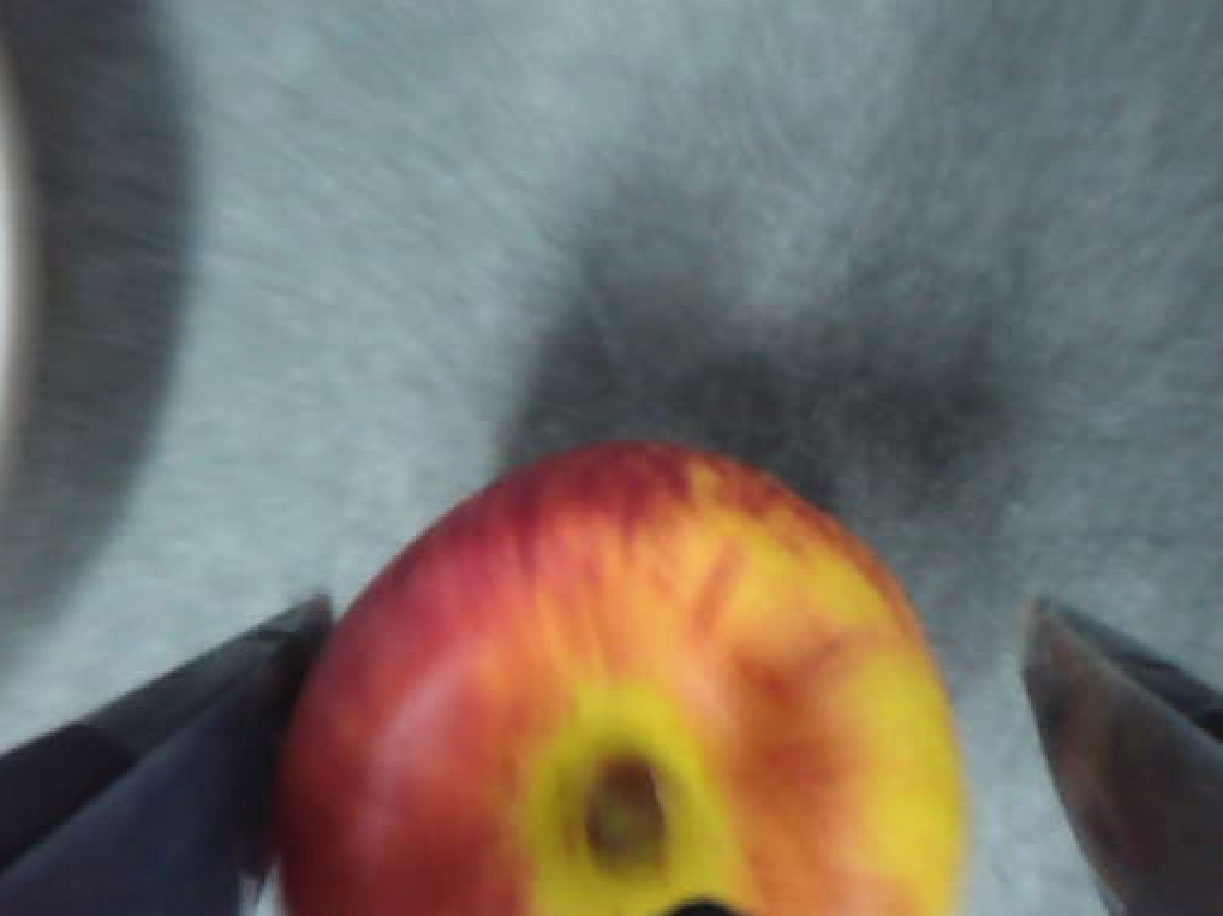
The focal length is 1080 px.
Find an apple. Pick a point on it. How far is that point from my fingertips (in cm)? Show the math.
Where the fingertips would meet: pixel (683, 626), depth ≈ 13.4 cm
Apple: pixel (635, 691), depth ≈ 9.5 cm
Ahead = object depth - fingertip depth = 9.5 - 13.4 = -3.9 cm
Right of the fingertips ≈ -0.4 cm
Down from the fingertips ≈ -0.2 cm
Distance = √(ahead² + right² + down²) = √((-3.9)² + (-0.4)² + (-0.2)²) = 3.9 cm
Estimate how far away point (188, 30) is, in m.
0.16
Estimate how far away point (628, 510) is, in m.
0.10
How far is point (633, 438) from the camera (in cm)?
16.1
